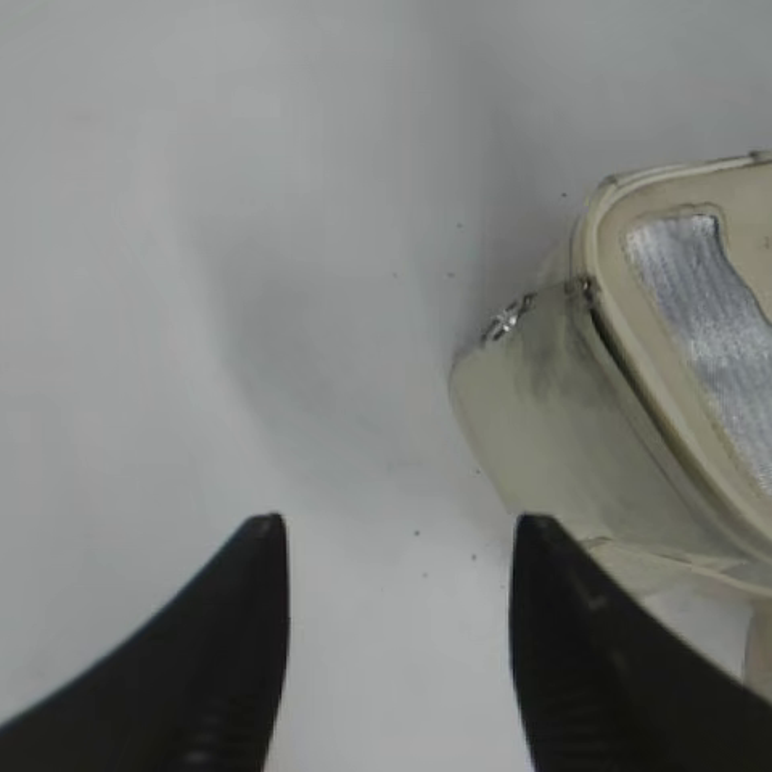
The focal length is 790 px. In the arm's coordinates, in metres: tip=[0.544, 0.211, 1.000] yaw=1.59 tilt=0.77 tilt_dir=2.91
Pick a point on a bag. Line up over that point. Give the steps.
Bag: pixel (705, 404)
Where the gripper would land: (257, 639)
Gap right in the picture: about 0.123 m
Gap up in the picture: about 0.069 m
Picture right, in the arm's axes = (cos(yaw), sin(yaw)) = (cos(1.59), sin(1.59)) = (-0.019, 1.000)
Picture up, in the arm's axes = (-sin(yaw), cos(yaw)) = (-1.000, -0.019)
Move = gap right * picture right + gap up * picture up = 0.123 * (-0.019, 1.000) + 0.069 * (-1.000, -0.019) = (-0.071, 0.122) m
New position = tip + move = (0.544, 0.211) + (-0.071, 0.122) = (0.473, 0.333) m
Length of the move = sqrt((-0.071)^2 + 0.122^2) = 0.141 m
Lined up already (within 0.02 m)? 0.141 >= 0.02, so no
